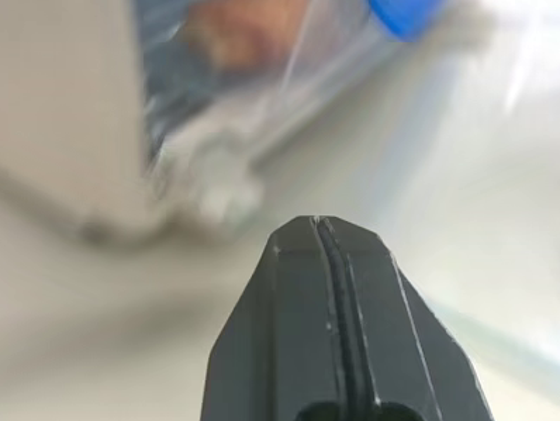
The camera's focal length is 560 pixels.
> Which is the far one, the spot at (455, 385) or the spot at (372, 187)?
spot at (372, 187)
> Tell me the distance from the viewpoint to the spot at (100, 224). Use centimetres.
17.1
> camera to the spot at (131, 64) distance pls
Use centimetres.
12.9
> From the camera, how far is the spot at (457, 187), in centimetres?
19.5
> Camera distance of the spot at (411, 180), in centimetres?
19.8
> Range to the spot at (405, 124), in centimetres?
22.4
